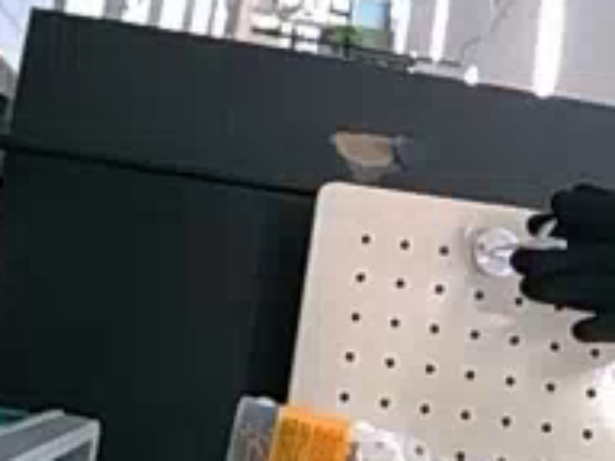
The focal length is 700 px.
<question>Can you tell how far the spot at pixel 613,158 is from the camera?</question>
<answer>Looks like 668 mm.</answer>
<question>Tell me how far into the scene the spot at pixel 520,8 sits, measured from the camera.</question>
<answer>Looks like 3531 mm.</answer>
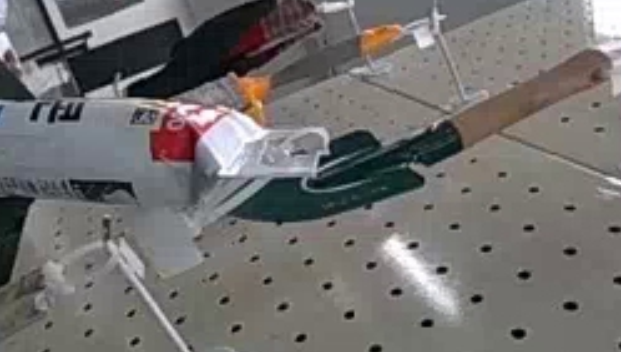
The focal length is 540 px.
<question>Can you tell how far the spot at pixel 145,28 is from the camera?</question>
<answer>Looks like 8004 mm.</answer>
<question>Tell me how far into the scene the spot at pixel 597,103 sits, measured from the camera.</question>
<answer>Looks like 432 mm.</answer>
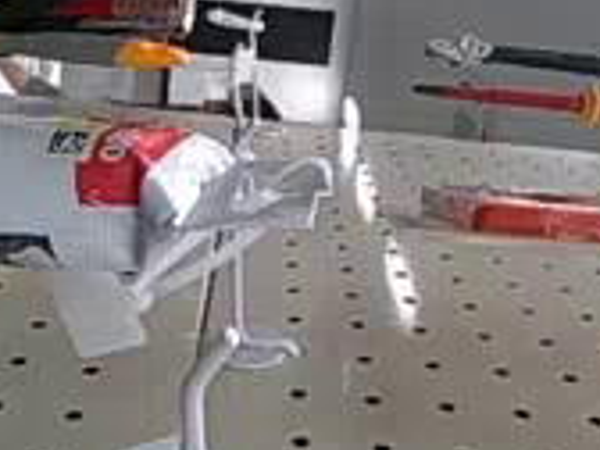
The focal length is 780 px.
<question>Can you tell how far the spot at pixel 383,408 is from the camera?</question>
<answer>Looks like 304 mm.</answer>
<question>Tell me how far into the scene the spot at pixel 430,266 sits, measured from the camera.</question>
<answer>Looks like 431 mm.</answer>
